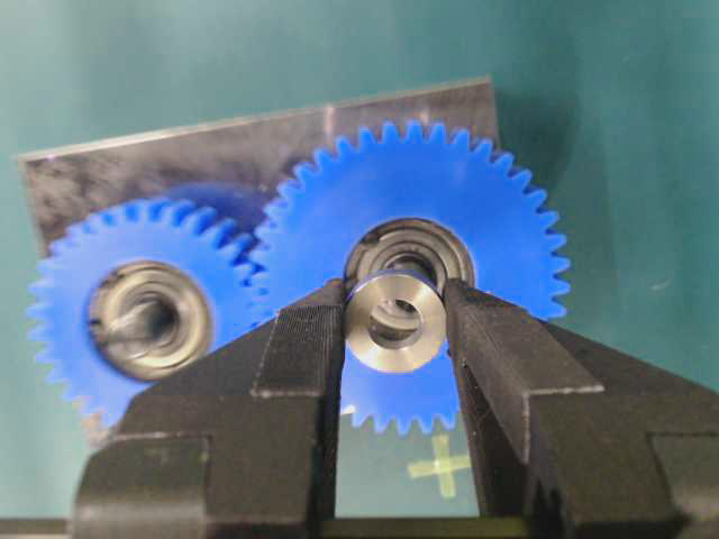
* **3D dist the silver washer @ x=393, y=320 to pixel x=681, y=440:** 0.092 meters
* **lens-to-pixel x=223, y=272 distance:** 0.191 meters
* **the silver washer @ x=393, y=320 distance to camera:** 0.171 meters
